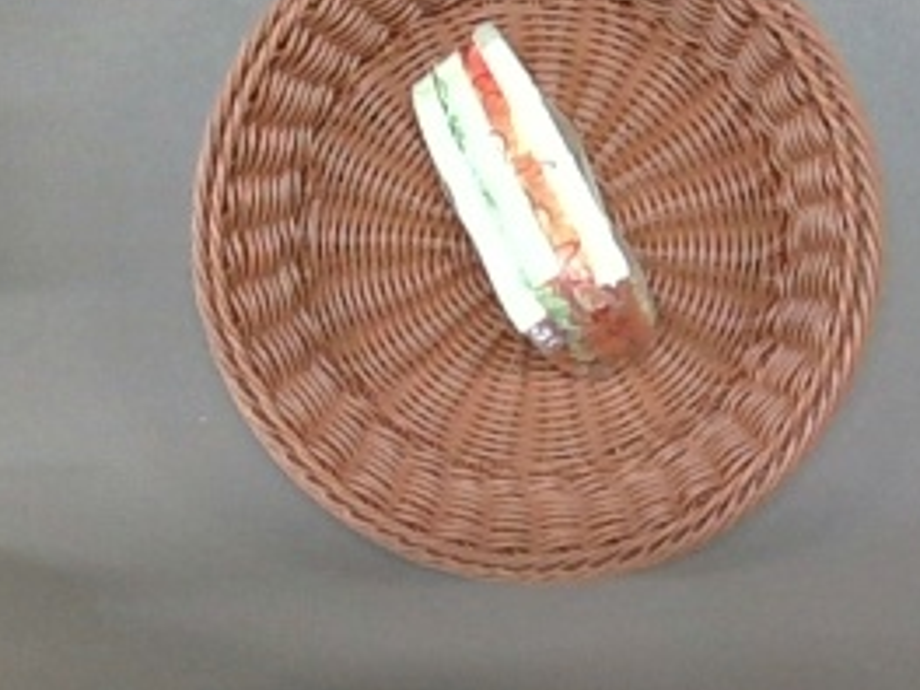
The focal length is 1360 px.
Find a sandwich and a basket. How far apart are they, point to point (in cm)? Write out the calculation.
Sandwich: pixel (533, 197), depth ≈ 52.6 cm
Basket: pixel (330, 422), depth ≈ 61.9 cm
Offset in the image plane ≈ 12.5 cm
Depth offset = 61.9 - 52.6 = 9.3 cm
Distance = √(offset in the image plane² + depth offset²) = √(12.5² + 9.3²) = 15.6 cm
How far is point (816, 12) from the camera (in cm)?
60.5
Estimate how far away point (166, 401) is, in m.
0.650
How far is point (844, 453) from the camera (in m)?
0.654
